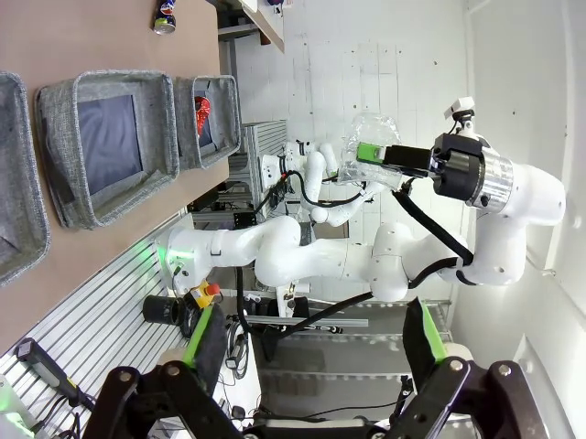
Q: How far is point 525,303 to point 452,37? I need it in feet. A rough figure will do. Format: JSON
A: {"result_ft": 9}
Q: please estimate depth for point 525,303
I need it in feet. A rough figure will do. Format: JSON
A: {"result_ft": 7}
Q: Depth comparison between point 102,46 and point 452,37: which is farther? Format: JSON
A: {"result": "point 452,37"}
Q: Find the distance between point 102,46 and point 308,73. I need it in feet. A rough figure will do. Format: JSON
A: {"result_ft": 11}
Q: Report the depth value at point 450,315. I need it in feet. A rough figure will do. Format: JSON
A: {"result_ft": 13}
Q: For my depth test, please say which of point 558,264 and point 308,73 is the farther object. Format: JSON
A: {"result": "point 308,73"}
